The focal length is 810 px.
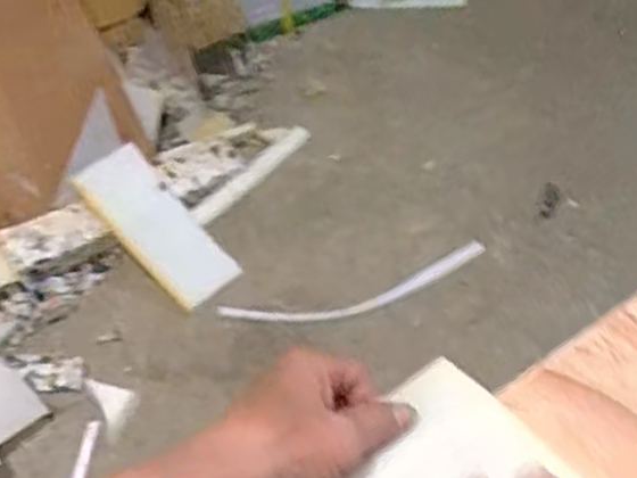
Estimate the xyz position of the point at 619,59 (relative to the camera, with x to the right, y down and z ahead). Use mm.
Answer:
(477, -284, 1280)

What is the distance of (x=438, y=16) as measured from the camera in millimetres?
1426

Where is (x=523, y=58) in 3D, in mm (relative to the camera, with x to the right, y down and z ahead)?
(332, -292, 1309)

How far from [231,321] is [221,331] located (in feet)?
0.06

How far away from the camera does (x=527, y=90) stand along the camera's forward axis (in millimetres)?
1248

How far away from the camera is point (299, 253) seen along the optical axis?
1.02 meters

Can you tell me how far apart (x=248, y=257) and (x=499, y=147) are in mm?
396

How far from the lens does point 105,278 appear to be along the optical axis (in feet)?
3.31

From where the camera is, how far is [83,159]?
1107mm

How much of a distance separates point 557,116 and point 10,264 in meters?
0.78

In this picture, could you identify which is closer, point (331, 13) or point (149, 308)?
point (149, 308)

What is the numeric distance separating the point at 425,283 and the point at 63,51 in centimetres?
63.9

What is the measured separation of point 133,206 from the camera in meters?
1.02

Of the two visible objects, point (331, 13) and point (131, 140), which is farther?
point (331, 13)

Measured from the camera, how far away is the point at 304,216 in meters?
1.06

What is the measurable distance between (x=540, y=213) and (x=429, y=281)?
0.18m

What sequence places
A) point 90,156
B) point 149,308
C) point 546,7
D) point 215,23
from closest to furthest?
1. point 149,308
2. point 90,156
3. point 215,23
4. point 546,7

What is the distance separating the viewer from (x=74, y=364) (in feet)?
2.99

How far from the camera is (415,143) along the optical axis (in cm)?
116.0

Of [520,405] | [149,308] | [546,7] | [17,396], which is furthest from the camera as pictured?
[546,7]

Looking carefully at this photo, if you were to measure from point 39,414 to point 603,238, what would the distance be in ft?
2.22

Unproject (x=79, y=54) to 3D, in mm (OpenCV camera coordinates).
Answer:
(-351, -271, 1194)

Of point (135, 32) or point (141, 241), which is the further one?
point (135, 32)
